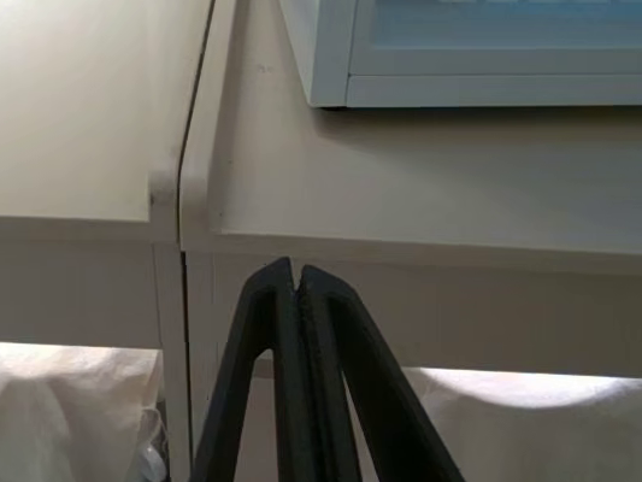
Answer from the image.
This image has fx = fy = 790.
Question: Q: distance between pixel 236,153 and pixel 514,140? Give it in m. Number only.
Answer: 0.171

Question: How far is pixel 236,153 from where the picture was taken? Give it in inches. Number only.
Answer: 18.9

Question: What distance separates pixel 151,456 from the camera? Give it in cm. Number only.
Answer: 72.1

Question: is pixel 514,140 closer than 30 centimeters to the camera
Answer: No.

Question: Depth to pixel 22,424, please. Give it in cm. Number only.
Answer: 67.2

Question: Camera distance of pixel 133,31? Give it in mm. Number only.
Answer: 600

